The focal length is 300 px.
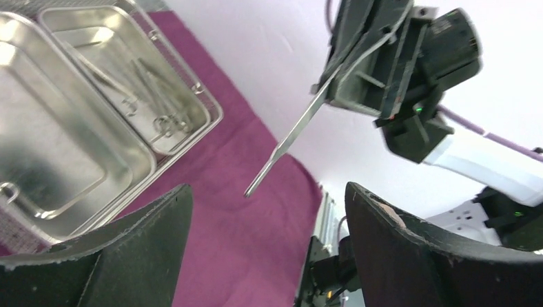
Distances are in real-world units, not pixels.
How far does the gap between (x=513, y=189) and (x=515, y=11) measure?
37.7cm

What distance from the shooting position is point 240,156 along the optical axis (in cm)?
62.4

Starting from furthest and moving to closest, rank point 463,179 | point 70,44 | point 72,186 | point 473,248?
point 463,179
point 70,44
point 72,186
point 473,248

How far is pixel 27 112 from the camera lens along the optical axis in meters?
0.33

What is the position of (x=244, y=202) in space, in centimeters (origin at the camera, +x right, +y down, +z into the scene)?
(-5.0, 9.3, 56.4)

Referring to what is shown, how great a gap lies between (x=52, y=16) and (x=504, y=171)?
61.2 cm

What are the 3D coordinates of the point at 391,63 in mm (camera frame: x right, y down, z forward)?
(99, -74, 245)

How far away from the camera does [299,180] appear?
78.3 centimetres

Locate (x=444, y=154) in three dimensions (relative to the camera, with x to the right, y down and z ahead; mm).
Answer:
(215, 1, 367)

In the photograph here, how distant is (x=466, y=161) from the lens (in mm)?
374

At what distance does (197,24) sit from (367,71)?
1.985ft

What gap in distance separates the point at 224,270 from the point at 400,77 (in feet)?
1.19

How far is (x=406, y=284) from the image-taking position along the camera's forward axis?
3.21 inches

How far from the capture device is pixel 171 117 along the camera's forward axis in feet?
1.66

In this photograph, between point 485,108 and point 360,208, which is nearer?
point 360,208

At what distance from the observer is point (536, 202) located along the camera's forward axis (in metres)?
0.40

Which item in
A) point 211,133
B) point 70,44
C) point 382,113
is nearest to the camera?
point 382,113

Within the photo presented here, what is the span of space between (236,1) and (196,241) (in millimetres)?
540

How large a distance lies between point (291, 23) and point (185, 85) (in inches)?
12.36

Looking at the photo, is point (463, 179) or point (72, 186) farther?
point (463, 179)

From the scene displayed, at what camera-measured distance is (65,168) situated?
336mm

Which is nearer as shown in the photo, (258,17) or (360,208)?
(360,208)

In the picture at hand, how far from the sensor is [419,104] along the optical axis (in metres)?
0.33
